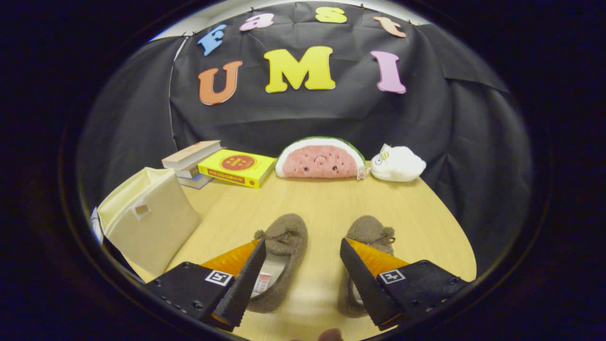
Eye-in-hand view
the point at [418, 185] farther than the point at [383, 270] by: 37.6 centimetres
less depth (the point at [334, 178] vs the point at [232, 134]): the point at [334, 178]
distance from camera to the point at [391, 161]: 43.5 centimetres
the point at [391, 161] / the point at [418, 185] distance: 17.1 centimetres
the point at [209, 123] distance from lens: 75.4 centimetres
the point at [314, 106] z-depth: 67.0 centimetres
